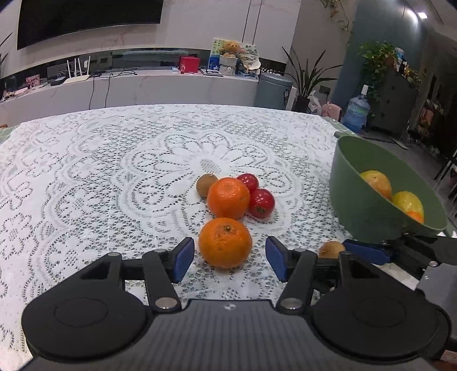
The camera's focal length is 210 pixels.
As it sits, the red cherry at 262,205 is 0.027 m tall.
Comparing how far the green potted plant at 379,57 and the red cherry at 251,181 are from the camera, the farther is the green potted plant.
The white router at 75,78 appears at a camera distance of 1.075 m.
